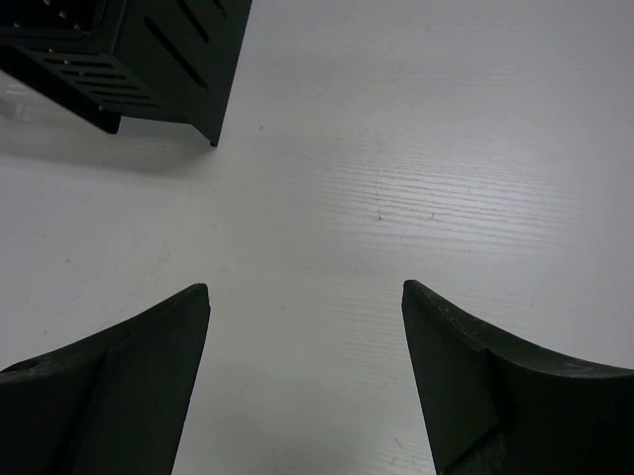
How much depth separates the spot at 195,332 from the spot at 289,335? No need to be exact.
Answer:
Something like 16 cm.
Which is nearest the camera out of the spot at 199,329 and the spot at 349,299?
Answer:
It looks like the spot at 199,329 is nearer.
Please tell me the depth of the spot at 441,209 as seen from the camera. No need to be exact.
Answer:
Roughly 29 cm.
